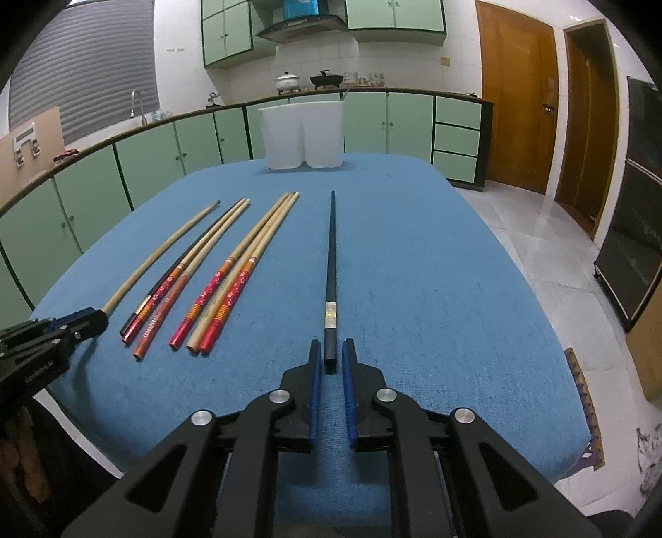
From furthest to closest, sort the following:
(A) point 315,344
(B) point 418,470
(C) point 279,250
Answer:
1. (C) point 279,250
2. (A) point 315,344
3. (B) point 418,470

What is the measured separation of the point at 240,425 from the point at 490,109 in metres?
2.195

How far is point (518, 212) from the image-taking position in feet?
4.769

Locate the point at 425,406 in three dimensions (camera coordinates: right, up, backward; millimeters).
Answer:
(44, -58, -103)

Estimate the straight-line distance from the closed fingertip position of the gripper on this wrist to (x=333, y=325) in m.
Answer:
0.018

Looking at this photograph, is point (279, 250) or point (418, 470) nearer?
point (418, 470)

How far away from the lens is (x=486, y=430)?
5.3 centimetres

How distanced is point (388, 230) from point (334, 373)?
15.2 centimetres

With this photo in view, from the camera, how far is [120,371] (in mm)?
119

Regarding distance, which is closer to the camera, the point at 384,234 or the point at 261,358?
the point at 261,358

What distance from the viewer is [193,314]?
0.502 feet

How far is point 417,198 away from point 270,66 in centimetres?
285.6

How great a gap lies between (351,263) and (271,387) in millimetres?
111

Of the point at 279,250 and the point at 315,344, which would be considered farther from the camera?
the point at 279,250

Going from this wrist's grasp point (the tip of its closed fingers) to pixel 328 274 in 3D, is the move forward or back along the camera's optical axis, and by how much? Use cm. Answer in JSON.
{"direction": "forward", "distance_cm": 5.0}

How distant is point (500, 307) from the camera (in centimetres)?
14.7

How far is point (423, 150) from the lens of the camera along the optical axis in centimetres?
172.1

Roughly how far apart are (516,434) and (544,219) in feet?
6.823

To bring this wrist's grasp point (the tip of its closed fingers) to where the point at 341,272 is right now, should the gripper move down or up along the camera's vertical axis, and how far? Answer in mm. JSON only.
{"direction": "up", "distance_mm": 43}

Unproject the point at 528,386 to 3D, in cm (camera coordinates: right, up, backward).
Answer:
(10.8, -5.8, -9.9)

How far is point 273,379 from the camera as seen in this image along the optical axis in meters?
0.120

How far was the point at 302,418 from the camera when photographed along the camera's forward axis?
6.9cm

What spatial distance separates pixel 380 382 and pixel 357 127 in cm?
212.1

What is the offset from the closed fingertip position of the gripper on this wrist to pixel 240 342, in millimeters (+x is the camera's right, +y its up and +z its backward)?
(-54, 1, -10)

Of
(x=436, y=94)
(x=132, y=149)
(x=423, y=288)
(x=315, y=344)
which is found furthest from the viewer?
(x=436, y=94)

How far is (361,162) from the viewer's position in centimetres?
43.7

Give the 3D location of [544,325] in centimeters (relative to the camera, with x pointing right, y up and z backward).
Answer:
(14.9, -3.0, -12.9)
